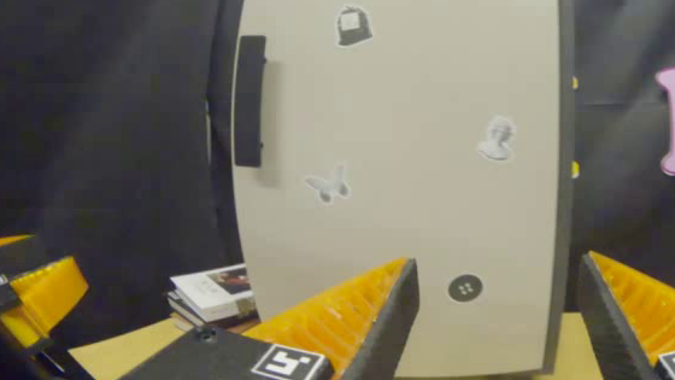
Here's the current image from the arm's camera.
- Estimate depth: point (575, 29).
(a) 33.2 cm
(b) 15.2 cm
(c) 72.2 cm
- (c)
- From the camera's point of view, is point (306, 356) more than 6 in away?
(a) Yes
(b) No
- (b)
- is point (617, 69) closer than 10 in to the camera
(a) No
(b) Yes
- (a)
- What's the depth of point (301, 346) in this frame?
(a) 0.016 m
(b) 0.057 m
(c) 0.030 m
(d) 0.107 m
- (d)
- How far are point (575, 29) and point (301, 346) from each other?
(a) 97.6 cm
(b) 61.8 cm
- (a)
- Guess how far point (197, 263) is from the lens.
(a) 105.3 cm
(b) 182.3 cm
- (a)
